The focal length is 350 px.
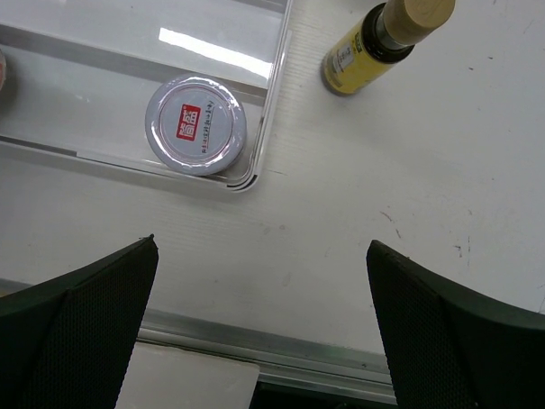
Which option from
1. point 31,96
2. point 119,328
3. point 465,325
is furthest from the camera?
point 31,96

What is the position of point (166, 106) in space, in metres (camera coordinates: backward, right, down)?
(-0.215, -0.064, -0.059)

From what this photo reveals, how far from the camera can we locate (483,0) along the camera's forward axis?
0.327m

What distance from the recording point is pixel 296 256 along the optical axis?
34.3cm

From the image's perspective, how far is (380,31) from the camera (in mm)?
204

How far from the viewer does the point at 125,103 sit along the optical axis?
304 mm

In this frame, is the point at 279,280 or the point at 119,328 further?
the point at 279,280

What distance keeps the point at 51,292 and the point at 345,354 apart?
335 millimetres

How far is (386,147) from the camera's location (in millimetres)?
337

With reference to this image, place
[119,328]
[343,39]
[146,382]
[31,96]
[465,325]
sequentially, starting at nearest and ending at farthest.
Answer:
1. [465,325]
2. [119,328]
3. [343,39]
4. [31,96]
5. [146,382]

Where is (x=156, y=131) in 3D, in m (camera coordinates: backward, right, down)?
(-0.215, -0.071, -0.045)

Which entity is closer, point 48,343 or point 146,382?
point 48,343

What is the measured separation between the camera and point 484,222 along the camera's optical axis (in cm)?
35.6

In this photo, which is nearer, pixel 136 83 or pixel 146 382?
pixel 136 83

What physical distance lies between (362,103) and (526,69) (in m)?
0.168

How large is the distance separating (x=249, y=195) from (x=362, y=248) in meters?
0.124

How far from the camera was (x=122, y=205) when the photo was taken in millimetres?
322

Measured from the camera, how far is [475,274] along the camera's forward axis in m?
0.363

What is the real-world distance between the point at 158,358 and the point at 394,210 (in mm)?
271

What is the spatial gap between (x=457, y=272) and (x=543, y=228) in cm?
10.3

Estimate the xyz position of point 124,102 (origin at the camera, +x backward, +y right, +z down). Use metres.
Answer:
(-0.304, -0.127, -0.088)

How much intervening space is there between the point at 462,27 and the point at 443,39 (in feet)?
0.070

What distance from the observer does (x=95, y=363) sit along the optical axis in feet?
0.329
